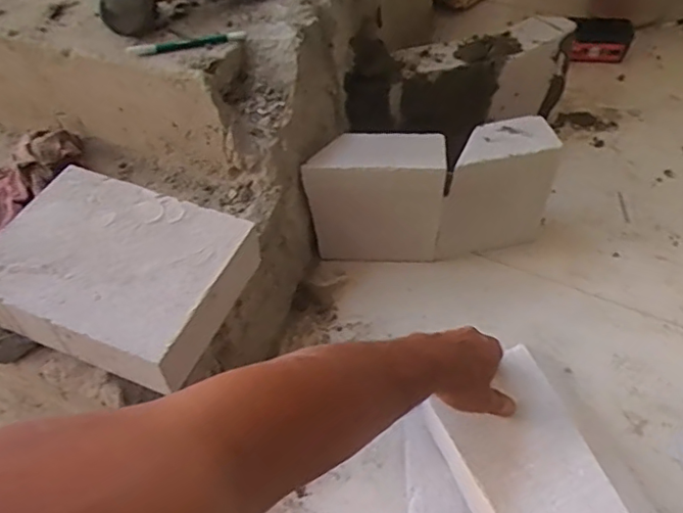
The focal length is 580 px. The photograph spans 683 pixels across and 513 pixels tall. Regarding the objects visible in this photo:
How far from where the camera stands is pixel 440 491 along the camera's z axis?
63.2 cm

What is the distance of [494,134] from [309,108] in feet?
0.849

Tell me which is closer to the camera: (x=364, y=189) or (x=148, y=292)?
(x=148, y=292)

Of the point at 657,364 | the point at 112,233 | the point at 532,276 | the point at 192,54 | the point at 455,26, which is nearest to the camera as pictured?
the point at 112,233

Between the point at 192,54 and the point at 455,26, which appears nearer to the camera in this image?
the point at 192,54

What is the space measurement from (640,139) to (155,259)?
90.6cm

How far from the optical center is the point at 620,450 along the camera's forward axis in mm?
716

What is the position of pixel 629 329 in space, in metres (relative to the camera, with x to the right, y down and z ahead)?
(0.410, 0.104, 0.839)

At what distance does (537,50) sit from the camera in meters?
0.947

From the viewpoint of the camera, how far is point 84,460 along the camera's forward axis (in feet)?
0.816

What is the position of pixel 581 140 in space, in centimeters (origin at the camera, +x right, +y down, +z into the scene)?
(44.1, -21.3, 108.0)

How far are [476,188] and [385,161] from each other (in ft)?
0.454

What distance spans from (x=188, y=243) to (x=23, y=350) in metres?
0.220

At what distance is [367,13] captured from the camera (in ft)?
2.962

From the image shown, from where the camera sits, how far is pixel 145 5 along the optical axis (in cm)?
79.1

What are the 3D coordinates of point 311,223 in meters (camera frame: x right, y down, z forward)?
(-0.046, -0.051, 0.892)

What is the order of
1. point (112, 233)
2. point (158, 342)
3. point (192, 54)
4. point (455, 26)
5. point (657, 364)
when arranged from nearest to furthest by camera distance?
1. point (158, 342)
2. point (112, 233)
3. point (192, 54)
4. point (657, 364)
5. point (455, 26)

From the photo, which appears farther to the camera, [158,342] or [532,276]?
[532,276]

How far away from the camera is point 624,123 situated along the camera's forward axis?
111.4 cm

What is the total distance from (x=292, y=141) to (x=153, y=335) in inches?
12.90

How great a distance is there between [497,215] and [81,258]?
574mm

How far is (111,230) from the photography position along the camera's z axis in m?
0.656

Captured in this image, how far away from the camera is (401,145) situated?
0.814 meters
